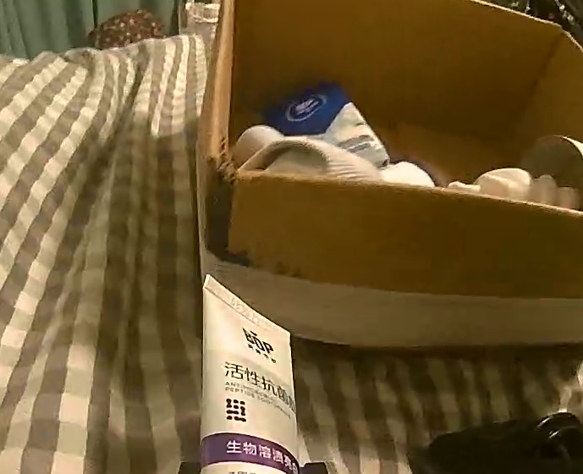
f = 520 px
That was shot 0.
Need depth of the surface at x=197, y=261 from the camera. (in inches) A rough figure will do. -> 9
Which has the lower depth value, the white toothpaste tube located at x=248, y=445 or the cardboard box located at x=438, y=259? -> white toothpaste tube
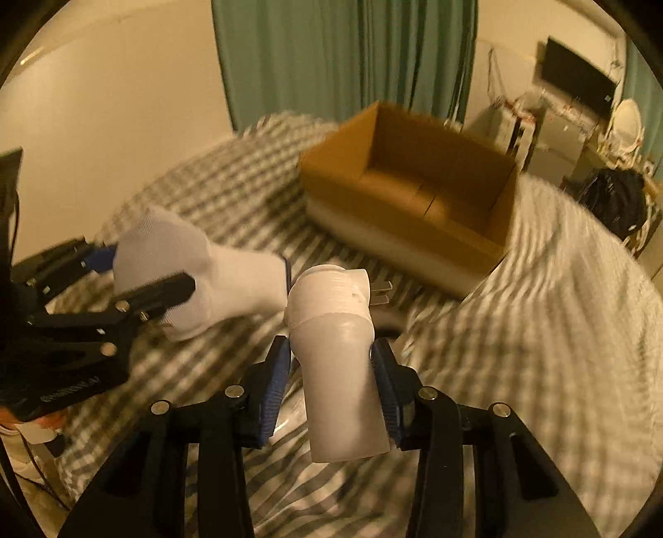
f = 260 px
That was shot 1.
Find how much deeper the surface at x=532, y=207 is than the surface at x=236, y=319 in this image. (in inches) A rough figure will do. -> 4
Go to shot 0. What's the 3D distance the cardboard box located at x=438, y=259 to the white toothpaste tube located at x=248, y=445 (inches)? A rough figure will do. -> 4
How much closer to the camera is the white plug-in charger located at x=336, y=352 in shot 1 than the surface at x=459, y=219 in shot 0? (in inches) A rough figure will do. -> 2
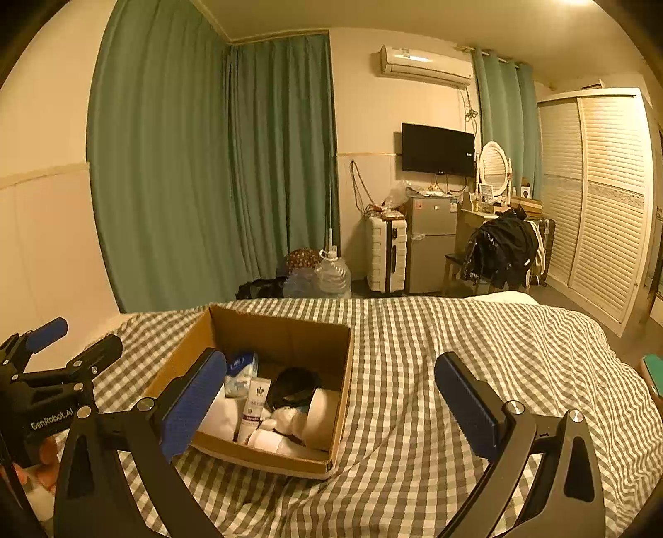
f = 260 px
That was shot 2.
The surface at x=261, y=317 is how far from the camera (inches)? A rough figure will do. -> 13
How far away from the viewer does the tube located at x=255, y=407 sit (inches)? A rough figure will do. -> 11
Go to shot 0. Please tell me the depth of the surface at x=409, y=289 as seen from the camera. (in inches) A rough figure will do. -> 7
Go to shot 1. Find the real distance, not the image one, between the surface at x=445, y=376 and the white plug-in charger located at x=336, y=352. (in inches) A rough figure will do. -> 5
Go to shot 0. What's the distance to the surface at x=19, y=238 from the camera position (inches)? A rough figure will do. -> 8
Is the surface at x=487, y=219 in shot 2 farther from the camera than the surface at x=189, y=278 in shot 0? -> Yes
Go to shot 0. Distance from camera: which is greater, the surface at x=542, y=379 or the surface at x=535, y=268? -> surface at x=542, y=379
